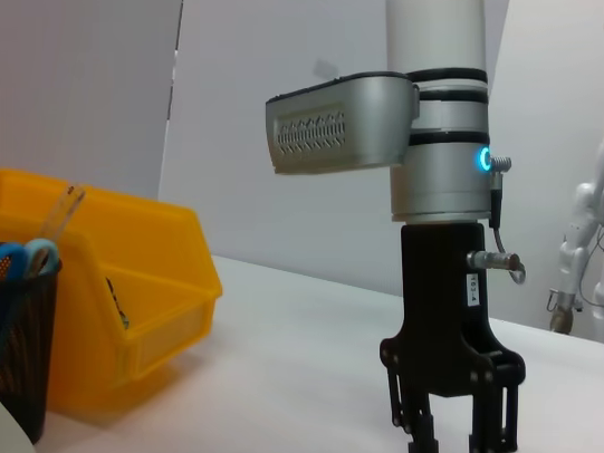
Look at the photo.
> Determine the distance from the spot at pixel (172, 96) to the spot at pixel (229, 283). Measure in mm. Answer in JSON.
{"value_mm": 268}
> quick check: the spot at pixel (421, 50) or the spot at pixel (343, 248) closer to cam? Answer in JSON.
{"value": "spot at pixel (421, 50)"}
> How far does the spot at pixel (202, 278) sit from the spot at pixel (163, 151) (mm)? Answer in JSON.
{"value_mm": 397}
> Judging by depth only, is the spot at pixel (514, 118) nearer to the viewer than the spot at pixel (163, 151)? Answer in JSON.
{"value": false}
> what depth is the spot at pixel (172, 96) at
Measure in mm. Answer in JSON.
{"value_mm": 879}
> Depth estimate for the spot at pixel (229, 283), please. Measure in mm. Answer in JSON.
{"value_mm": 779}
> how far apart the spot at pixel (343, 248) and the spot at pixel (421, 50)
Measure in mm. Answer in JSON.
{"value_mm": 516}
